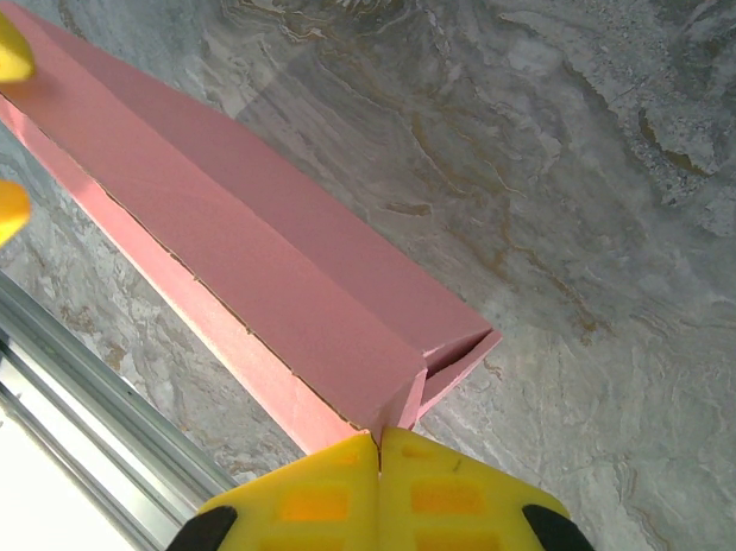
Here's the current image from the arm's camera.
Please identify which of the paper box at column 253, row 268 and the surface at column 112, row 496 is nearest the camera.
paper box at column 253, row 268
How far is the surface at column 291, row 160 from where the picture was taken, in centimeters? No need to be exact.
27
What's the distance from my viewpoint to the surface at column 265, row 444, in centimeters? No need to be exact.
28
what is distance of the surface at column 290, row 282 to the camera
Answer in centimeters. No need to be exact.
10
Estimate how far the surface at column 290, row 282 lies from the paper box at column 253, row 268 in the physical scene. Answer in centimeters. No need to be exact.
1
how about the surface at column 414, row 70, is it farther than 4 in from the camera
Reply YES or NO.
YES
